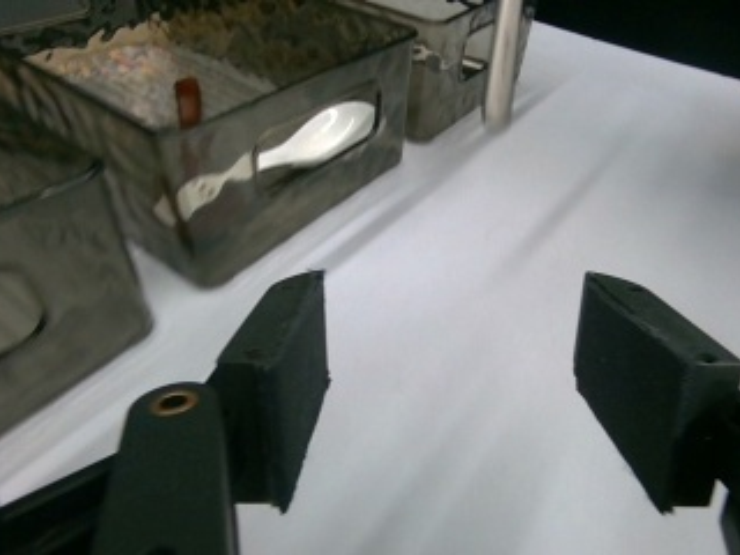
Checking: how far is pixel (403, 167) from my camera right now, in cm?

The distance between the lens and pixel (403, 167) is 30.5 centimeters.

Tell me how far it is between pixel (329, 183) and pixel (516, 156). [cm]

From pixel (329, 183) to pixel (516, 156) it is 13.6 centimeters.

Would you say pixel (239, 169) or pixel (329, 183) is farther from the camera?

Of the pair pixel (239, 169) and pixel (329, 183), the one farther out is pixel (329, 183).

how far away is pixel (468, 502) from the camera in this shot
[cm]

Pixel (468, 502) is at a depth of 16.7 centimeters.

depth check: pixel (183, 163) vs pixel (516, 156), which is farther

Between pixel (516, 156) and pixel (183, 163), the one that lies farther from the camera is pixel (516, 156).

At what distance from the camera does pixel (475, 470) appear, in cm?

In camera coordinates, pixel (475, 470) has a depth of 17.4 centimeters.

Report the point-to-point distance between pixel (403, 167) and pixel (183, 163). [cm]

distance from pixel (403, 167) to pixel (183, 163) is roughly 15.3 centimeters

